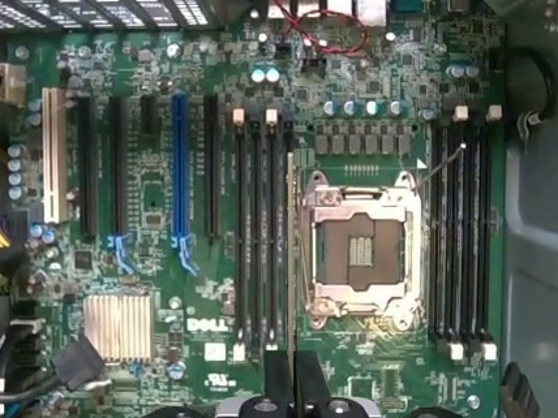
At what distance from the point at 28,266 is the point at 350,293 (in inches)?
8.51

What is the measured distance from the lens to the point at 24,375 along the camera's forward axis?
1.086 feet

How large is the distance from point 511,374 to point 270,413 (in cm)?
14.4

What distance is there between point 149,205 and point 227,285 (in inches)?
2.94

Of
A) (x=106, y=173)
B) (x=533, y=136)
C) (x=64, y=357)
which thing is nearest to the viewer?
(x=64, y=357)

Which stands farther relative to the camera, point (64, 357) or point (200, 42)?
point (200, 42)

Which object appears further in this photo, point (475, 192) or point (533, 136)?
point (475, 192)

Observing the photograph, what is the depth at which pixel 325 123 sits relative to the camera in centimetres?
33.4

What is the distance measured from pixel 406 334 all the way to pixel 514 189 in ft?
0.383

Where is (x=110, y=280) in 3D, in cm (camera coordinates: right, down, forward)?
(-11.4, 4.8, 34.3)

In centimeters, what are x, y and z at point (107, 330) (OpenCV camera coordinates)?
(-11.4, 8.0, 33.9)

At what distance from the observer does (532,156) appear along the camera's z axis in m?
0.311

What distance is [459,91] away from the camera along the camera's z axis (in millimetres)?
332

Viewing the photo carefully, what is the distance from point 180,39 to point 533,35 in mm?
214

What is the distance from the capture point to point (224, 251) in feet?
1.121

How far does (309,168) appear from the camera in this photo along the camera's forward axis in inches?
13.26

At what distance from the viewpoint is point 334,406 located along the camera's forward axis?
0.115 meters

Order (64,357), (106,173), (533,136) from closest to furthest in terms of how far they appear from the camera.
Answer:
(64,357) → (533,136) → (106,173)

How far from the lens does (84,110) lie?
324mm

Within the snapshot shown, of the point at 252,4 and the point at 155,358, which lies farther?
the point at 155,358

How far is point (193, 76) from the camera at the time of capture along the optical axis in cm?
33.0

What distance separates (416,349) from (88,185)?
0.242 m

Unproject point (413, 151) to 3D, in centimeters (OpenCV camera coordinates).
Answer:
(8.7, -3.8, 33.6)
